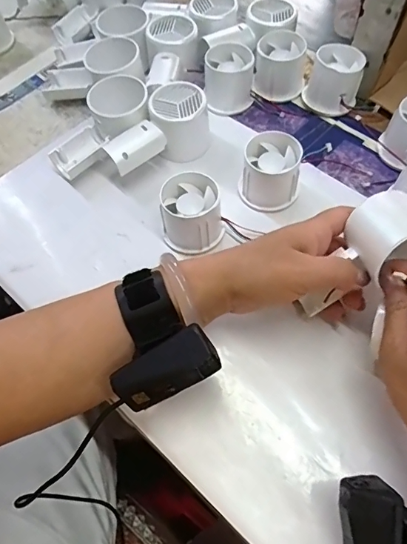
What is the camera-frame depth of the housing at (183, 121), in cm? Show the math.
Edges: (178, 80), (178, 162)
Physical size parallel to the image plane ≈ 8.3 cm
Size in the image = 162 − 80 = 82 px
Focal length ≈ 420 px
Depth = focal length × physical size / size in the image = 420 × 8.3 / 82 = 42.5 cm
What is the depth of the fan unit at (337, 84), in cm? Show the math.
Edges: (346, 44), (323, 115)
Physical size parallel to the image plane ≈ 8.0 cm
Size in the image = √((346 − 323)² + (115 − 44)²) = 75 px
Depth = focal length × physical size / size in the image = 420 × 8.0 / 75 = 44.8 cm
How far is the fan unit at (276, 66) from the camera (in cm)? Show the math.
Edges: (279, 29), (279, 102)
Physical size parallel to the image plane ≈ 8.0 cm
Size in the image = 102 − 29 = 73 px
Depth = focal length × physical size / size in the image = 420 × 8.0 / 73 = 46.0 cm
